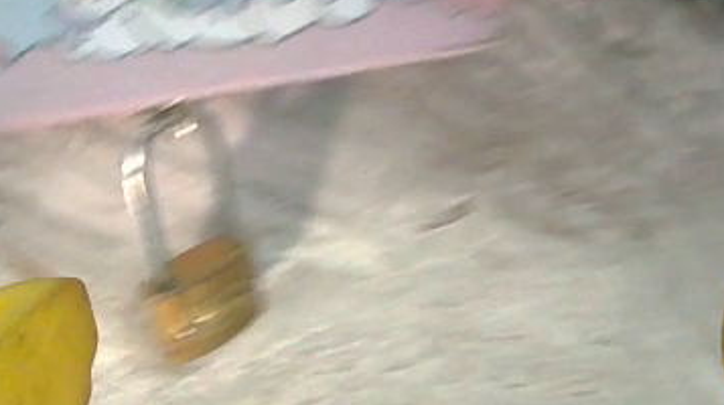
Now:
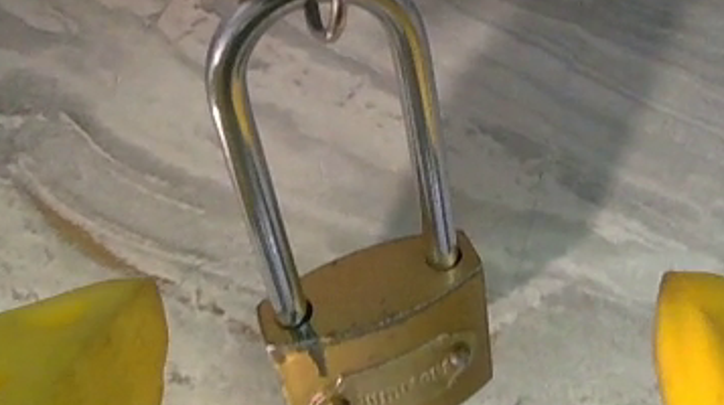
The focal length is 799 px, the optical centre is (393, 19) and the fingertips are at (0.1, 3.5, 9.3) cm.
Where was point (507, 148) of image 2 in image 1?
[261, 191]
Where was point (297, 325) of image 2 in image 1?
[166, 285]
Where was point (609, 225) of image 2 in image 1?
[317, 227]
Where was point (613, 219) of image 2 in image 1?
[319, 224]
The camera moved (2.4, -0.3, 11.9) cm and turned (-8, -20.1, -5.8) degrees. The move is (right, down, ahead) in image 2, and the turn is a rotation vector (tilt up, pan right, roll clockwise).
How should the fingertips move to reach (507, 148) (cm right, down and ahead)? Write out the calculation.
In image 1: (261, 191)
Lens distortion: small
Without the rotation = (261, 191) rotated by (8, 20.1, 5.8) degrees = (533, 76)
Shift in y = 76 − 148 = -72 px
Pixels from centre = 76 − 19 = 57 px
Depth = (focal length × move down − pixels from centre × move ahead) ÷ shift = (799 × (-0.3) − 57 × 11.9) ÷ (-72) = (-239.7 − 678.3) ÷ (-72) = -918 ÷ (-72) = 12.8 cm
Right of the camera = (x − centre x) × depth ÷ focal length = (507 − 393) × 12.8 ÷ 799 = 1.8 cm
Down from the camera = (y − centre y) × depth ÷ focal length = (148 − 19) × 12.8 ÷ 799 = 2.1 cm
From the fingertips = (right, down, depth) − fingertips = (1.8, 2.1, 12.8) − (0.1, 3.5, 9.3) = (1.7, -1.4, 3.5) cm
If I closed now, would that point be between the fingertips? no
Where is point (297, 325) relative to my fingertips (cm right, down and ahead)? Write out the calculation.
In image 1: (166, 285)
Lens distortion: small
Without the rotation = (166, 285) rotated by (8, 20.1, 5.8) degrees = (437, 149)
Shift in y = 149 − 325 = -176 px
Pixels from centre = 149 − 19 = 130 px
Depth = (focal length × move down − pixels from centre × move ahead) ÷ shift = (799 × (-0.3) − 130 × 11.9) ÷ (-176) = (-239.7 − 1547) ÷ (-176) = -1786.7 ÷ (-176) = 10.2 cm
Right of the camera = (x − centre x) × depth ÷ focal length = (297 − 393) × 10.2 ÷ 799 = -1.2 cm
Down from the camera = (y − centre y) × depth ÷ focal length = (325 − 19) × 10.2 ÷ 799 = 3.9 cm
From the fingertips = (right, down, depth) − fingertips = (-1.2, 3.9, 10.2) − (0.1, 3.5, 9.3) = (-1.3, 0.4, 0.9) cm
If I closed now, would that point be between the fingertips? maybe
